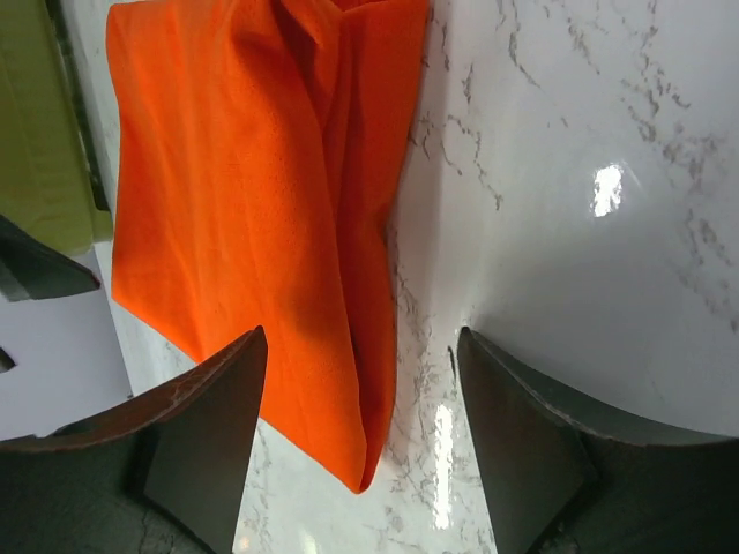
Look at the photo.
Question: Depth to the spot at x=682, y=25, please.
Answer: I'd estimate 88 mm.

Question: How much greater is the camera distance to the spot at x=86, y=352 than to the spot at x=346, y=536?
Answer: Around 516 mm, I think.

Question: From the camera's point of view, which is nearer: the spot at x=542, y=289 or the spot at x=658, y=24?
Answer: The spot at x=658, y=24 is the nearer one.

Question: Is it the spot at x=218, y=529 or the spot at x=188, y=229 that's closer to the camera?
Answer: The spot at x=218, y=529 is nearer.

